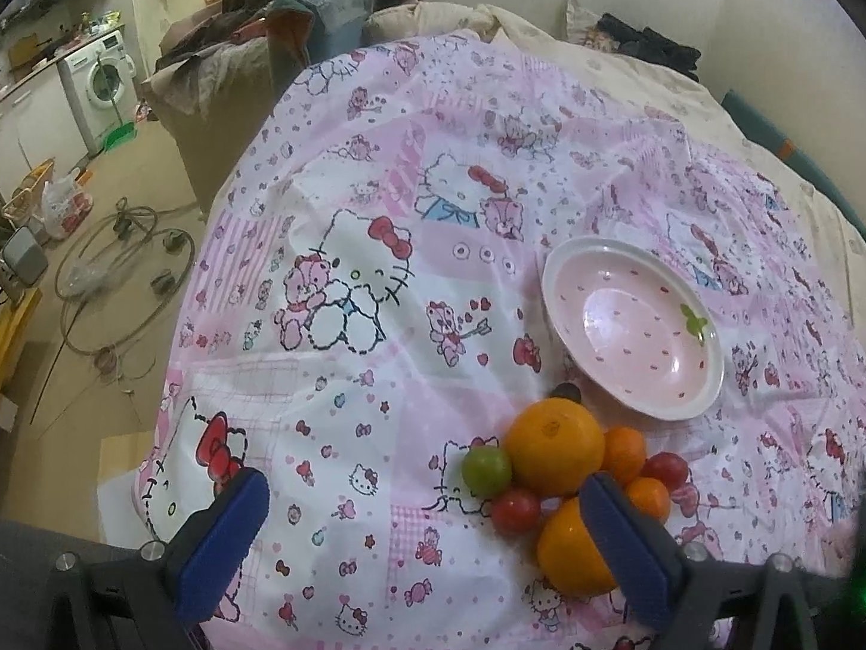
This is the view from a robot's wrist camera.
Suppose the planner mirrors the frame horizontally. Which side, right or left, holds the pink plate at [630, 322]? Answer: left
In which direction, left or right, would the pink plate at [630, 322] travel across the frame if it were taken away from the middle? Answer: right
